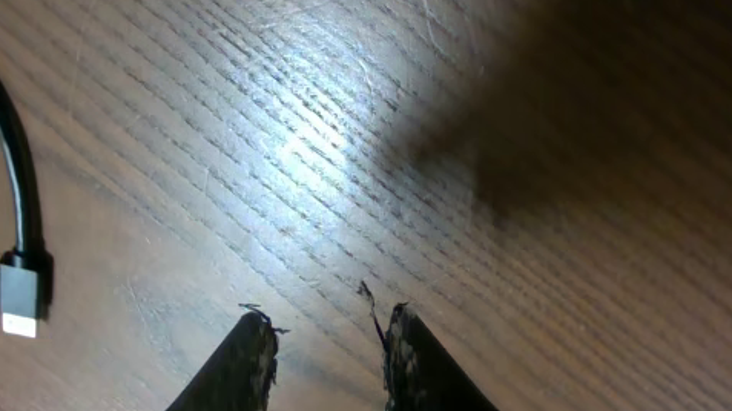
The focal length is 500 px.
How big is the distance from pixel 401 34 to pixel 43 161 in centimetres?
11.5

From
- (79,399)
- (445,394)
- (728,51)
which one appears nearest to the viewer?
(445,394)

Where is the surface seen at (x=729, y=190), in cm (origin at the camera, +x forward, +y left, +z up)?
(10.0, -6.8, 0.3)

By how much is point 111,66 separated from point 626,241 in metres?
0.13

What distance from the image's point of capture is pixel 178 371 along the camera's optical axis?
177 mm

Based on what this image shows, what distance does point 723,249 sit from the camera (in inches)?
4.18

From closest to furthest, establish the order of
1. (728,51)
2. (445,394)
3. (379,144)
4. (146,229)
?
(445,394) → (728,51) → (379,144) → (146,229)

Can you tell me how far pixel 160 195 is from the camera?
136 mm

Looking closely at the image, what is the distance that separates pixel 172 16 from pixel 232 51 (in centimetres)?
1.6

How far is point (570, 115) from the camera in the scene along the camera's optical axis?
0.10 metres

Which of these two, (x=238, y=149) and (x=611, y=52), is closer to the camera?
(x=611, y=52)

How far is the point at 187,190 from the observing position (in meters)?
0.13

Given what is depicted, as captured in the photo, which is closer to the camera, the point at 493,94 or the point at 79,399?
the point at 493,94

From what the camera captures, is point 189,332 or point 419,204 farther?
point 189,332

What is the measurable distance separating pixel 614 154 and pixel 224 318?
117 millimetres

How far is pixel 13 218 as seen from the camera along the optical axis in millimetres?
159

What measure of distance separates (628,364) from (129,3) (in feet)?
0.48

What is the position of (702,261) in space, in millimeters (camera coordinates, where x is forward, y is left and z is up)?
(109, -68, -11)

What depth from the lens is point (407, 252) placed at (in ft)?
0.41

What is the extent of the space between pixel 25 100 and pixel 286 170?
3.16 inches

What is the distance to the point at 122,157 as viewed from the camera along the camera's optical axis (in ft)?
0.43

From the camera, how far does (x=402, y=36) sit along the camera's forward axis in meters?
0.10

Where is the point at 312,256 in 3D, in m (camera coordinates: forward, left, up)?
(0.134, 0.015, -0.014)
